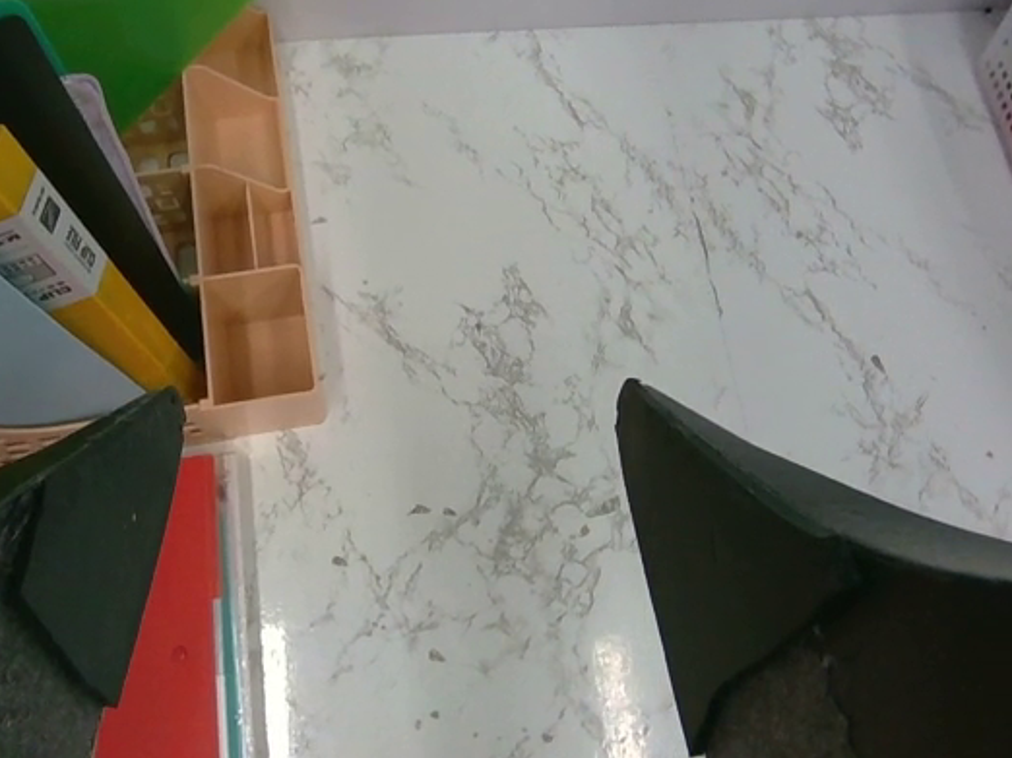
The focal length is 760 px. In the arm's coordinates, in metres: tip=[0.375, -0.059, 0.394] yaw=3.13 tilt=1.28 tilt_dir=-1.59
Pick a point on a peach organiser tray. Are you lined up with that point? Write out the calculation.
Peach organiser tray: pixel (210, 152)
Going straight down, the gripper lands at: (388, 564)
Error right in the picture ≈ -0.128 m
Error up in the picture ≈ 0.276 m
Picture right, in the arm's axes = (cos(yaw), sin(yaw)) = (cos(3.13), sin(3.13)) = (-1.000, 0.012)
Picture up, in the arm's axes = (-sin(yaw), cos(yaw)) = (-0.012, -1.000)
Move = error right * picture right + error up * picture up = -0.128 * (-1.000, 0.012) + 0.276 * (-0.012, -1.000) = (0.125, -0.278) m
Target = tip + move = (0.375, -0.059) + (0.125, -0.278) = (0.500, -0.337) m
Length of the move = sqrt(0.125^2 + (-0.278)^2) = 0.305 m
Lined up (within 0.02 m)? 0.305 >= 0.02, so no
